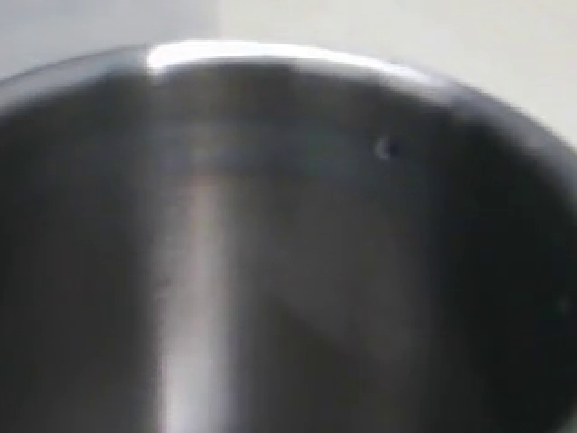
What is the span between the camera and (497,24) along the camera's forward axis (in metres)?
0.346

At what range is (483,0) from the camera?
36.3cm

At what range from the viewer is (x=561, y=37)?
0.338 meters

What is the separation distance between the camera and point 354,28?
1.124 feet

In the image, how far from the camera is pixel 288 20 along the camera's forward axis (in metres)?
0.346

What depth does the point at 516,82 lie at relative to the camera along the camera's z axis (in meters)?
0.309
